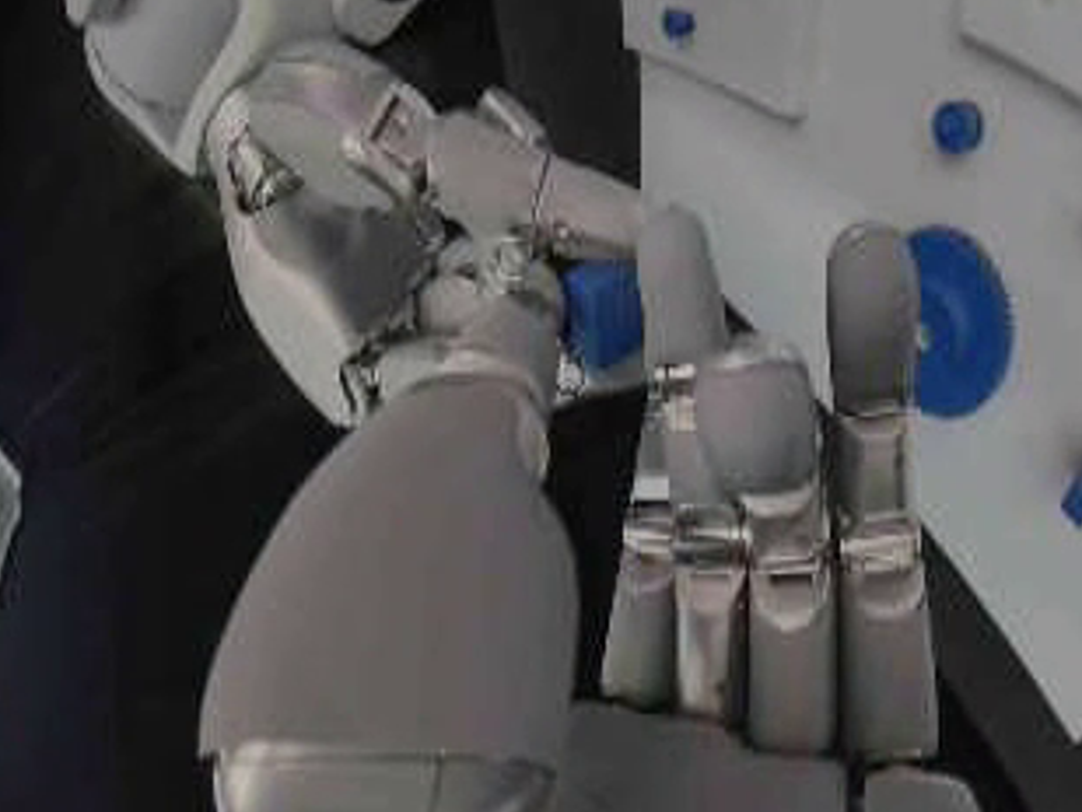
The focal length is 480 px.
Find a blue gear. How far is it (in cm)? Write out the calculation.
Pixel: (968, 330)
Endpoints: (961, 231), (965, 413)
Size in the image = √((965 - 961)² + (413 - 231)²) = 182 px
True size ≈ 4.7 cm
Depth = focal length · true size / size in the image = 480 · 4.7 / 182 = 12.4 cm
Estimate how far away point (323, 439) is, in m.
0.861
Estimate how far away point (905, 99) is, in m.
0.118
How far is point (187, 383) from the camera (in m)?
1.024
